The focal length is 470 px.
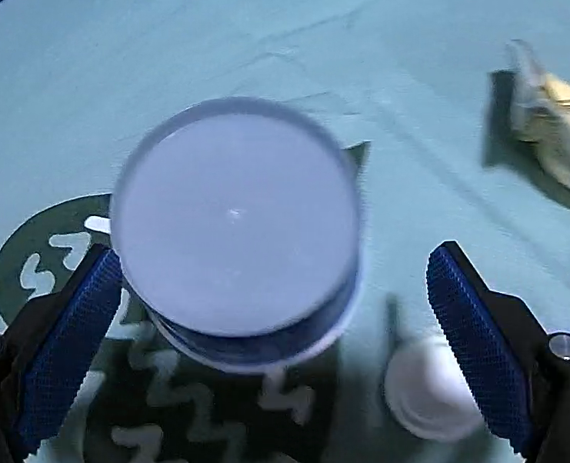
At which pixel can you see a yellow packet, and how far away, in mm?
[568,132], 149 mm

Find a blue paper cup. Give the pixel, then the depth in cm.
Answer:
[237, 232], 12.9 cm

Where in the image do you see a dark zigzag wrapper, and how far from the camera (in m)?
(183, 455), 0.155 m

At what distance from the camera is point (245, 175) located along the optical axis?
0.444 ft

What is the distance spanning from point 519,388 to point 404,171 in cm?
12.6

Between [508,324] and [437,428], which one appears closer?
[508,324]

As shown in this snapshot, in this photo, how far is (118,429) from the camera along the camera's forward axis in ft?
0.517

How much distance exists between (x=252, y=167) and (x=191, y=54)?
0.335 feet

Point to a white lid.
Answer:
(429, 390)

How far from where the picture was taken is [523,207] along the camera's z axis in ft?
0.591

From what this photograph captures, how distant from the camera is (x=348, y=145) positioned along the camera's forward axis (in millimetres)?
191

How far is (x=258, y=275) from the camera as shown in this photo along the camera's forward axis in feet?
0.408

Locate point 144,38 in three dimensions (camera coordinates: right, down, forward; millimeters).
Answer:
(-70, -93, 213)

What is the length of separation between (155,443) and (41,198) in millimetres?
112

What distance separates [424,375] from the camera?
0.520 feet

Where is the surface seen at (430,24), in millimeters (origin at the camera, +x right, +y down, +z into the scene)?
(73, -99, 210)

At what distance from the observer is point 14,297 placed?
173 mm

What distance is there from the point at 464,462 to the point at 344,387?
0.055 meters

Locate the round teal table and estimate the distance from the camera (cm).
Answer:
[198, 24], 21.4 cm

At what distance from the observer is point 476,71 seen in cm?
20.1
